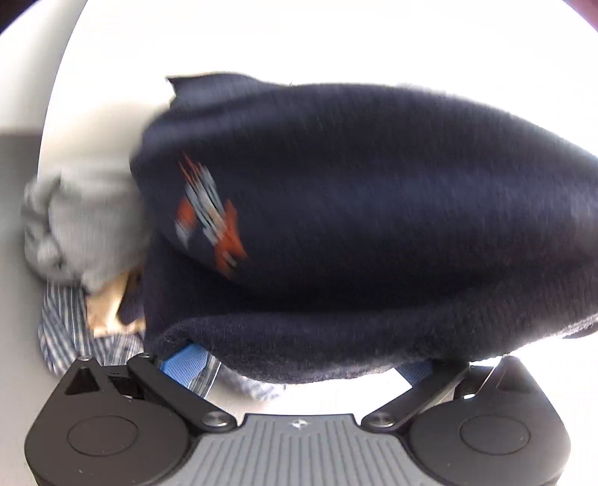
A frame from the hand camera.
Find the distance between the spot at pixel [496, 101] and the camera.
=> 30.7 centimeters
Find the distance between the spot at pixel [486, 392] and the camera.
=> 6.4 centimeters
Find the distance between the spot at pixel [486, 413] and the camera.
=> 5.5 centimeters
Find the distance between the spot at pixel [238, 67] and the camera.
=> 28.6 centimeters
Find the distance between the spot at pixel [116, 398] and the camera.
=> 6.0 centimeters
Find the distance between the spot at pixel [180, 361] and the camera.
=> 10.5 centimeters
